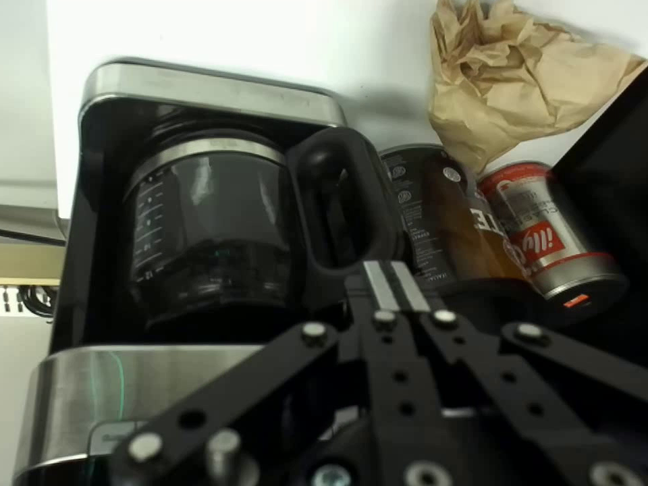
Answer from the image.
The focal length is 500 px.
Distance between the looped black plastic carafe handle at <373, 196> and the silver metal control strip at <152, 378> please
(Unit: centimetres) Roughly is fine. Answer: Approx. 16 centimetres.
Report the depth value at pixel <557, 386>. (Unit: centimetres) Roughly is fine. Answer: Approx. 12 centimetres.
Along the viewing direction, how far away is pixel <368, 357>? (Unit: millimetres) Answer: Approx. 109 millimetres.
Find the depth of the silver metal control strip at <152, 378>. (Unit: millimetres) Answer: Approx. 205 millimetres.
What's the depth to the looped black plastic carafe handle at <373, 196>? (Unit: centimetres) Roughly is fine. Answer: Approx. 30 centimetres.
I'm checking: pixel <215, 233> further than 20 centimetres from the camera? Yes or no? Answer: Yes.
